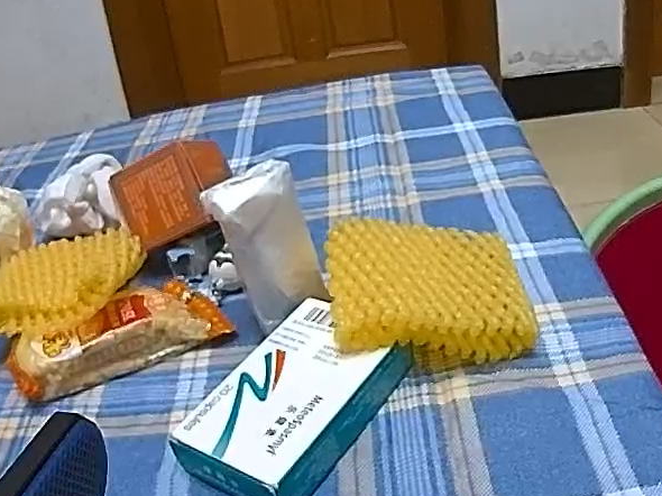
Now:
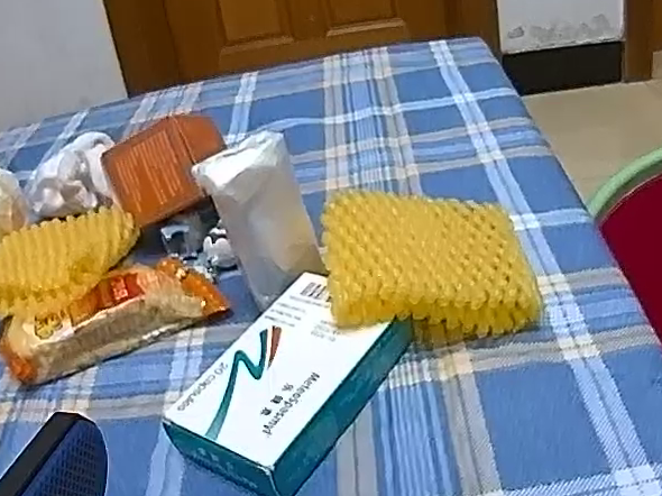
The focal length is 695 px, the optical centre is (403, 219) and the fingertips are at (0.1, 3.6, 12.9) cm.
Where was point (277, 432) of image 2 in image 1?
[281, 452]
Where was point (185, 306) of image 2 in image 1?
[191, 328]
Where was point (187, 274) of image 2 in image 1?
[193, 296]
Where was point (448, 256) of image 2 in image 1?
[447, 284]
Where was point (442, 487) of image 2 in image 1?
out of view
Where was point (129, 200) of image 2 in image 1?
[136, 223]
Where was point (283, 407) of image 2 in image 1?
[287, 428]
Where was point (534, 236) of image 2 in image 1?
[532, 265]
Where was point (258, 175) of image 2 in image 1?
[264, 203]
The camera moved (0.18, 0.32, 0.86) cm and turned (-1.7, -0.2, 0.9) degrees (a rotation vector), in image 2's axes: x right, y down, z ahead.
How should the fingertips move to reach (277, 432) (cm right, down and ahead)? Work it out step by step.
Same point in image 1: (281, 452)
Lens distortion: large, but it mostly cancels out here
Corrected for the turn = (281, 452) rotated by (1.7, 0.2, -0.9) degrees = (288, 431)
Disparity in x = 288 - 277 = 11 px
Pixels from centre = 288 - 403 = -115 px
Depth = (focal length * move right - pixels from centre * move ahead) / disparity = (695 * 0.18 - (-115) * 0.86) / 11 = (125.1 - (-98.9)) / 11 = 224 / 11 = 20.4 cm
Right of the camera ~ -3.9 cm
Down from the camera ~ 6.6 cm
From the fingertips = (right, down, depth) - fingertips = (-3.9, 6.6, 20.4) - (0.1, 3.6, 12.9) = (-4.0, 3.0, 7.5) cm
Would the fingertips close on that exact spot? no
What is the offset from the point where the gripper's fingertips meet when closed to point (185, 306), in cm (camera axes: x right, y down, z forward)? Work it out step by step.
Same point in image 1: (191, 328)
Lens distortion: small
Corrected for the turn = (191, 328) rotated by (1.7, 0.2, -0.9) degrees = (196, 310)
Disparity in x = 196 - 185 = 11 px
Pixels from centre = 196 - 403 = -207 px
Depth = (focal length * move right - pixels from centre * move ahead) / disparity = (695 * 0.18 - (-207) * 0.86) / 11 = (125.1 - (-178.02)) / 11 = 303.12 / 11 = 27.6 cm
Right of the camera ~ -9.0 cm
Down from the camera ~ 3.6 cm
From the fingertips = (right, down, depth) - fingertips = (-9.0, 3.6, 27.6) - (0.1, 3.6, 12.9) = (-9.1, 0.0, 14.7) cm
Would the fingertips close on that exact spot? no
